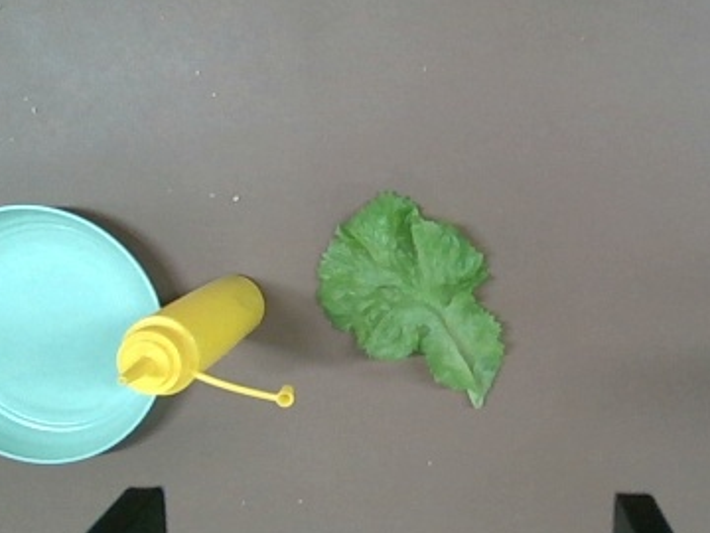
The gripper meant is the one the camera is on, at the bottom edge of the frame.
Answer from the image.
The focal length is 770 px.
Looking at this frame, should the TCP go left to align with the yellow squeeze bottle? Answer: Yes
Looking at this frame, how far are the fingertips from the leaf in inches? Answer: 15.5
